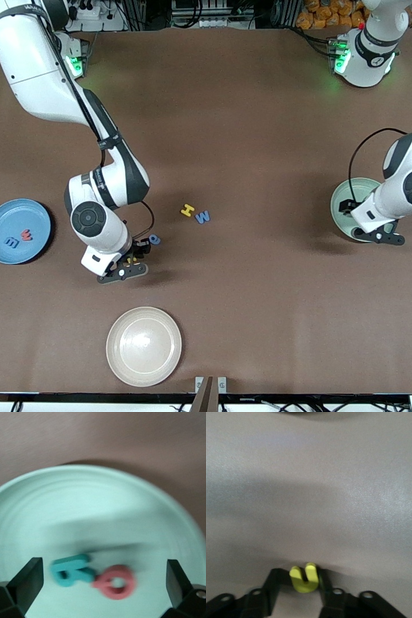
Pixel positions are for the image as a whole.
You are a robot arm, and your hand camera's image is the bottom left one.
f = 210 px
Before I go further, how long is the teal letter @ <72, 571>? 1.3 inches.
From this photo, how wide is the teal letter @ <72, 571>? 0.9 inches.
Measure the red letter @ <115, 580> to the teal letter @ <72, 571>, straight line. 1.6 inches.
